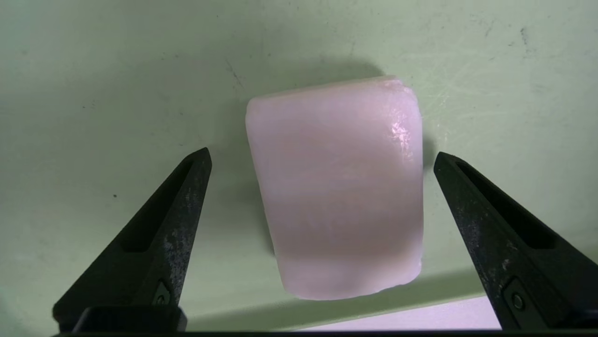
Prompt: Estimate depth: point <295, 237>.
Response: 0.114 m

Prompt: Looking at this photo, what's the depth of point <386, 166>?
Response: 0.104 m

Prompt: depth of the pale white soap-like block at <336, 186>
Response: 0.106 m

